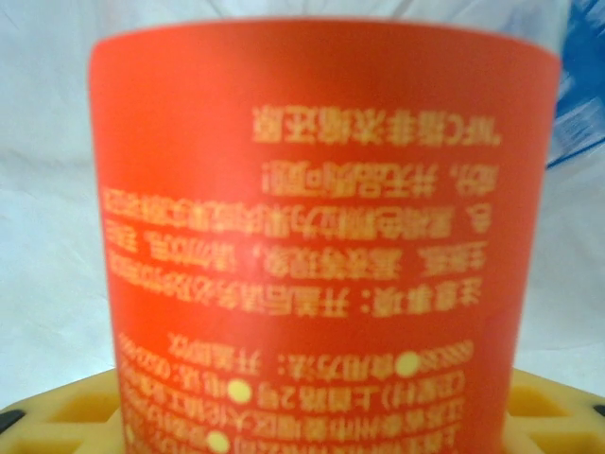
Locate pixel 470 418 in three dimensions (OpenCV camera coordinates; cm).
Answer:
(2.4, 2.6, 5.0)

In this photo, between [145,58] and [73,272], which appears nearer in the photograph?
[145,58]

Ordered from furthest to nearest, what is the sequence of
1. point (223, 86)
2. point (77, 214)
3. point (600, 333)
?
point (77, 214) > point (600, 333) > point (223, 86)

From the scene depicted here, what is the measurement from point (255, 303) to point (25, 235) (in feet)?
0.63

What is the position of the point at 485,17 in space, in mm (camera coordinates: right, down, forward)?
(90, -101, 176)

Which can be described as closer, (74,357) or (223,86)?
(223,86)

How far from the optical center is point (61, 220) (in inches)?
7.17

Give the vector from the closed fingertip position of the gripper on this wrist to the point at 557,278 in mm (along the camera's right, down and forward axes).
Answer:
(113, -13, 70)

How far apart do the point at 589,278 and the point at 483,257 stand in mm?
156

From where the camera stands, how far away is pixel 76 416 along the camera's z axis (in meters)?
0.06

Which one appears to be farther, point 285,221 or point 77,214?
point 77,214

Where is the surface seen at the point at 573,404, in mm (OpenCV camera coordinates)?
(47, 30, 62)

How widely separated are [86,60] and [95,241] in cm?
9.4

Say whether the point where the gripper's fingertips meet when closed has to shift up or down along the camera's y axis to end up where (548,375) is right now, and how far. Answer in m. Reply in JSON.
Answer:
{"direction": "down", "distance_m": 0.029}

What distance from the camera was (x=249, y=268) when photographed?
0.04m

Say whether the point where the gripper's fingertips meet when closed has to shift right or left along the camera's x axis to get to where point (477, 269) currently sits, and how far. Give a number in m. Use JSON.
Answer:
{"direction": "right", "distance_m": 0.022}

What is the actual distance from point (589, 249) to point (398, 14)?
14.0 centimetres

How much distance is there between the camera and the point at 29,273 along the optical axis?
18.1 cm

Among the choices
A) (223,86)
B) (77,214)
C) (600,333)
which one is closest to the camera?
(223,86)

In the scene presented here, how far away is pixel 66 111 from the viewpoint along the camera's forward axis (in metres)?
0.19

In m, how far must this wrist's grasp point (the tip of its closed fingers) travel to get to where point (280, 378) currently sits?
0.05

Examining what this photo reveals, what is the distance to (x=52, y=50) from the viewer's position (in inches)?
7.52

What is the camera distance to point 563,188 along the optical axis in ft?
0.55

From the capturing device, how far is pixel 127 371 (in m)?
0.06

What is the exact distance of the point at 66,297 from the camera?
0.585 feet

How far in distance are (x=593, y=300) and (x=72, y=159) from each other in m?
0.25

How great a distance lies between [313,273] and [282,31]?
27 mm
